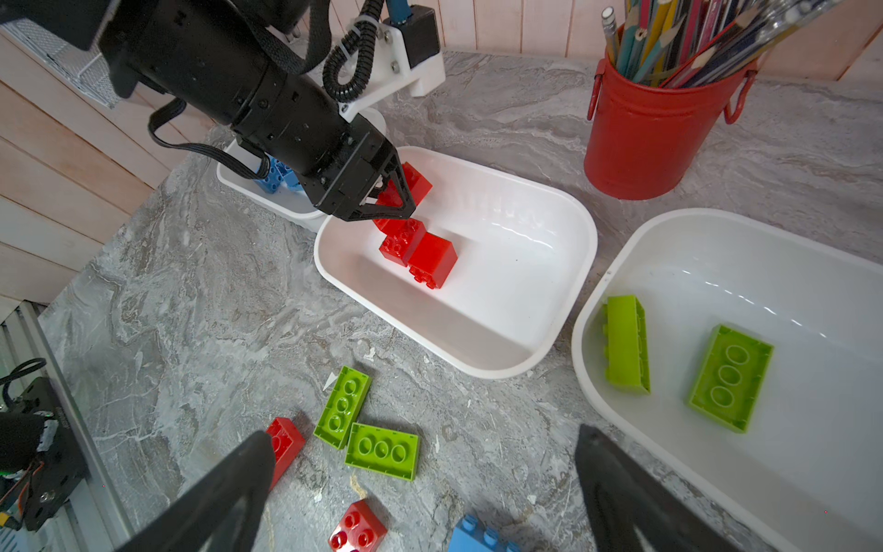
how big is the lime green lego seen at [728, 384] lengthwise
~2.5 inches.
